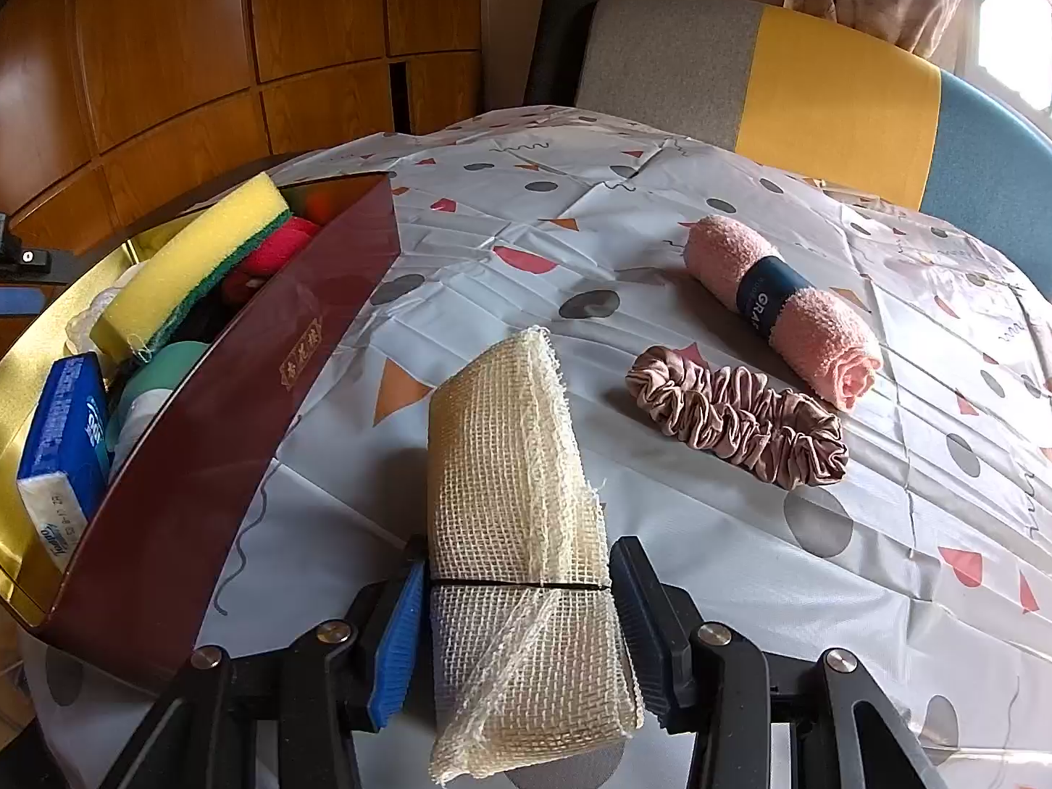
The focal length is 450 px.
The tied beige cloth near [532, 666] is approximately 1.6 inches in width.
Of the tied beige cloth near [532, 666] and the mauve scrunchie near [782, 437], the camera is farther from the mauve scrunchie.
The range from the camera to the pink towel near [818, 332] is 6.1 inches.
